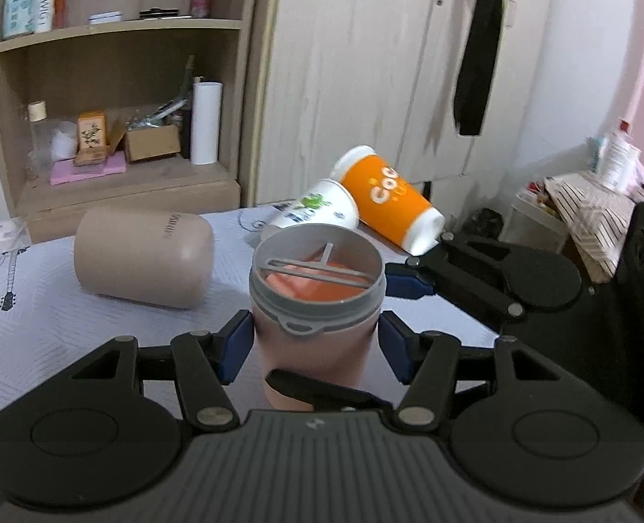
Prompt: the depth at the patterned tablecloth at (x=33, y=321)? I need it in millimetres. Leave out the unit.
Response: 210

Prompt: In this picture, how far from the camera is the orange paper cup at (x=387, y=201)? I need it in millimetres. Leave out the unit.
Response: 381

Prompt: distance from camera to the beige cup at (x=143, y=256)? I need it in millimetres. Leave out the unit.
Response: 224

Prompt: From the beige cup at (x=143, y=256), how far is the white printed paper cup at (x=318, y=208)? I need it in millimetres. Leave out the unit.
Response: 165

Prompt: Find the depth of the spot at (x=146, y=147). I need it in millimetres. Leave out the unit.
Response: 635

